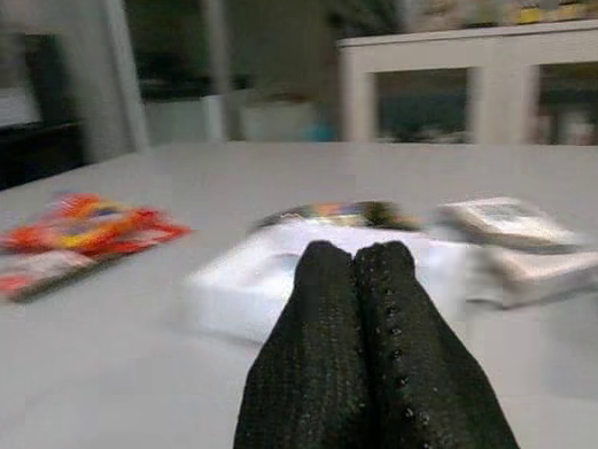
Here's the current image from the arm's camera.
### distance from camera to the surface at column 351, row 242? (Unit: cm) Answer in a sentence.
The surface at column 351, row 242 sits 30.7 cm from the camera.

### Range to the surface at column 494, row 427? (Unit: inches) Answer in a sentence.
From the lens, the surface at column 494, row 427 is about 2.3 in away.

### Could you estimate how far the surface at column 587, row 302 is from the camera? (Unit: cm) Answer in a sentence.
From where the picture was taken, the surface at column 587, row 302 is about 27.6 cm away.

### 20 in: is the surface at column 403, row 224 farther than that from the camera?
no

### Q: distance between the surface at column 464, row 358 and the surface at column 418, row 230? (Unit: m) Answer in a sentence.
The vector from the surface at column 464, row 358 to the surface at column 418, row 230 has a length of 0.292 m.

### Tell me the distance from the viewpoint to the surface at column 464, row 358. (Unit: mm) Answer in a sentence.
The range from the camera to the surface at column 464, row 358 is 66 mm.

